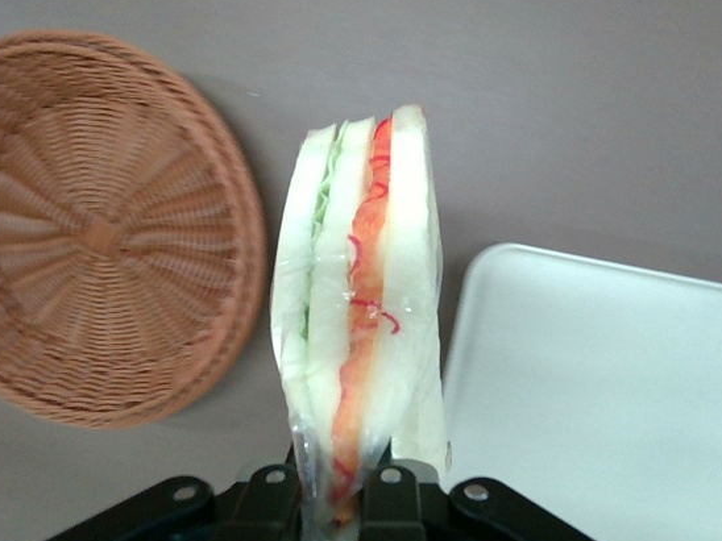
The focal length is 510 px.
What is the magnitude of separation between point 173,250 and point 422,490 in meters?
0.345

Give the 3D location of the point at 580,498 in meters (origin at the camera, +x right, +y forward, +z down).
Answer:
(0.181, 0.410, 0.188)

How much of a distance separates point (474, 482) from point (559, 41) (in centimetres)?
34.5

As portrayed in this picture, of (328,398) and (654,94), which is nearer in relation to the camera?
(328,398)

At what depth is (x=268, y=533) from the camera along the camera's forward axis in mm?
91

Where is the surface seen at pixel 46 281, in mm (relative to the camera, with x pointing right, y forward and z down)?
(-261, 436, 9)

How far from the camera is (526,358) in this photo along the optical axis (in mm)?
398

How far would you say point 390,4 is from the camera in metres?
0.371

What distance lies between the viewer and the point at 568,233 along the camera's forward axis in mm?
378

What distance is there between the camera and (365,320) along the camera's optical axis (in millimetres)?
139

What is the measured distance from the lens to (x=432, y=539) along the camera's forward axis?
0.347 ft

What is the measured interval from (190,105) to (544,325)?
0.303 metres

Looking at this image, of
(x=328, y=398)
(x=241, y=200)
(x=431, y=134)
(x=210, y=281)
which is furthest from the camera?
(x=210, y=281)

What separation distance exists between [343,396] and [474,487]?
0.132 feet

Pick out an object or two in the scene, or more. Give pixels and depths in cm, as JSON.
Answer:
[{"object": "basket", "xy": [95, 227], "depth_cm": 42.0}, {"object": "sandwich", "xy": [357, 332], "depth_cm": 13.8}, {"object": "tray", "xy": [634, 398], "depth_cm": 38.9}]

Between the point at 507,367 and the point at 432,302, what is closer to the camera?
the point at 432,302

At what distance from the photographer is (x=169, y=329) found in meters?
0.426

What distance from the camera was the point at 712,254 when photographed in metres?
0.365
